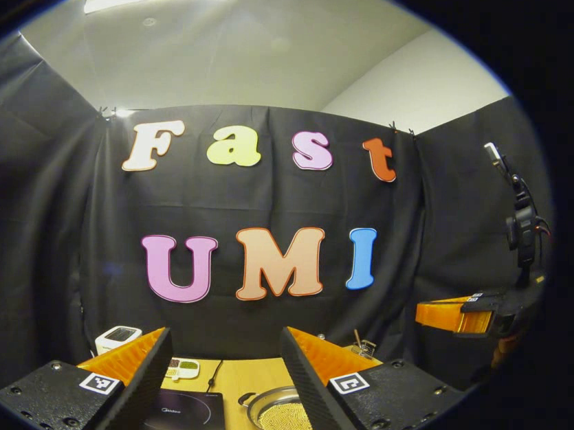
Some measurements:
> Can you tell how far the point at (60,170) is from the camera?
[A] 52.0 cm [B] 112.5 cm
[A]
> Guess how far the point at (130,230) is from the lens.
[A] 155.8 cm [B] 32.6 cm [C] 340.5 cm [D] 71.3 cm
[D]
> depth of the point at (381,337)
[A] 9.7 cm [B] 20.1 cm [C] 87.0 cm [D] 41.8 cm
[C]
